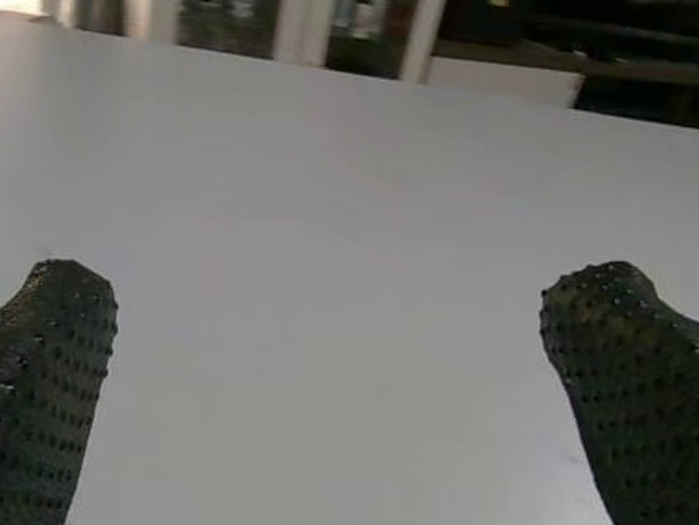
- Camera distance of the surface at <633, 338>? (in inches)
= 3.4
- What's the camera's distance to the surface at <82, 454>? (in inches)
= 3.4
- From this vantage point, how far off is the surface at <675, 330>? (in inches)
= 3.1
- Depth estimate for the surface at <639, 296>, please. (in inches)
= 3.5
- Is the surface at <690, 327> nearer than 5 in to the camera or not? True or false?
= True.
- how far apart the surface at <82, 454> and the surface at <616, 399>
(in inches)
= 2.8
